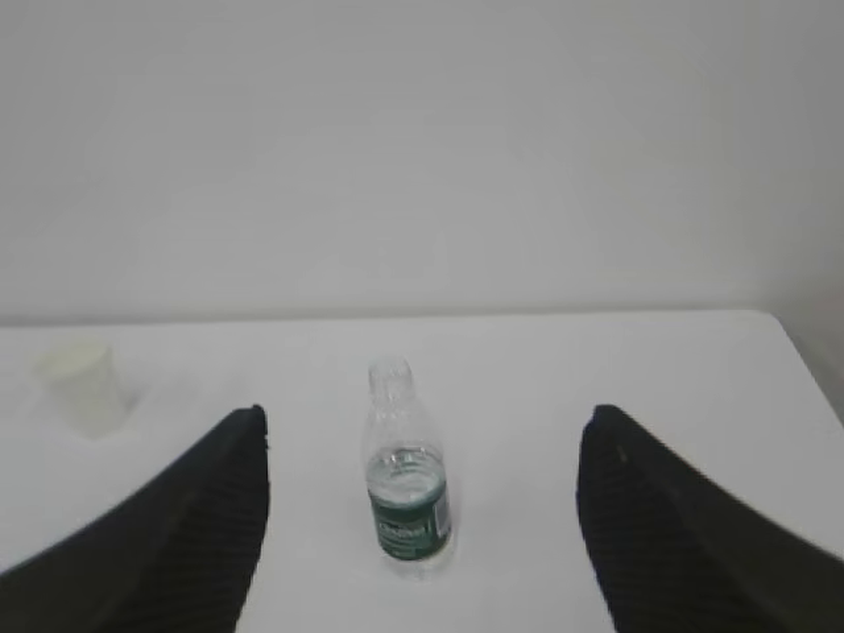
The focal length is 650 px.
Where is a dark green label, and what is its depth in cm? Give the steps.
Position in the image: (414, 533)
Opposite edges: (376, 530), (450, 519)
Span in pixels = √((450 − 376)² + (530 − 519)²) = 75 px
Physical span ≈ 5.2 cm
Depth = focal length × physical span / span in pixels = 650 × 5.2 / 75 = 45.1 cm
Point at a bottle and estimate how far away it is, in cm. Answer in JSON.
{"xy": [402, 449], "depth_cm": 42.9}
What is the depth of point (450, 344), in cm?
67.8
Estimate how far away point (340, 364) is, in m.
0.659
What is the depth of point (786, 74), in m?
0.558
